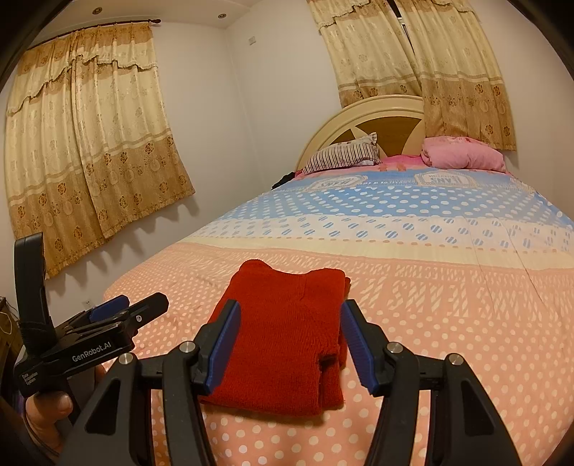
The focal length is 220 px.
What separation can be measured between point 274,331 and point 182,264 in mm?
491

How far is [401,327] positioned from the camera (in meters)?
0.247

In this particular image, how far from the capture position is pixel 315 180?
4.348 feet

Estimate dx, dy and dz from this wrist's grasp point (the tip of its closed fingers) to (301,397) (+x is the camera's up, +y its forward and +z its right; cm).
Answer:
(-9.2, 2.9, 1.0)

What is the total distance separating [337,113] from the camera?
1613 mm

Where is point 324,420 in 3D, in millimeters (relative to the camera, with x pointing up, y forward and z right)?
(-170, 166, 36)

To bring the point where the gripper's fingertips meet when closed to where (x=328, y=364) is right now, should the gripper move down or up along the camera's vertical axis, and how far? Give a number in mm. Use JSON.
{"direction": "down", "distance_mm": 79}

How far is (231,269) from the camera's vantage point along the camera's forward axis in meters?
0.528

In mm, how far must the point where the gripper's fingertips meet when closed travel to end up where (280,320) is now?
130

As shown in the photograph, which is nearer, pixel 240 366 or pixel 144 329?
pixel 240 366

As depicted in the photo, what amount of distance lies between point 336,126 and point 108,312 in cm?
197.4

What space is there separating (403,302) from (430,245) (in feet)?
0.632

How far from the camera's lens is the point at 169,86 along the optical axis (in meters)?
1.339

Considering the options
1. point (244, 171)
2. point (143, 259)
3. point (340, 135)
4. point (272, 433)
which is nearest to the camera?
point (272, 433)

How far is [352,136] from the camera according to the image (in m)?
1.652

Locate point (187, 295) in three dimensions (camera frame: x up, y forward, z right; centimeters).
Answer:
(-10.8, 45.2, -22.6)

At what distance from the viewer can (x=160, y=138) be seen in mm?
1353

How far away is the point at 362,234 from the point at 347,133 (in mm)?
1520

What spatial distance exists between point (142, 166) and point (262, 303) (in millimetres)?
1584

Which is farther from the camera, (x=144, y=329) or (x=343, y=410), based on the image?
(x=144, y=329)

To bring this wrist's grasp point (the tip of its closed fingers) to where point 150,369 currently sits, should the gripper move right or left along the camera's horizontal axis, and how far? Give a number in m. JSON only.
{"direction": "left", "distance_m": 0.056}

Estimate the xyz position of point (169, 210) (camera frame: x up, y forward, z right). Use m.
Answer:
(0.294, 1.569, -0.956)

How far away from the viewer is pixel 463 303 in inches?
9.46

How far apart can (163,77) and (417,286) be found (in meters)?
2.253

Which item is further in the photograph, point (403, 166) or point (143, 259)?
point (143, 259)

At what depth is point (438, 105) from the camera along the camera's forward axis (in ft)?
3.623

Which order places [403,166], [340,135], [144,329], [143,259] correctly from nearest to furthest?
[144,329], [403,166], [143,259], [340,135]
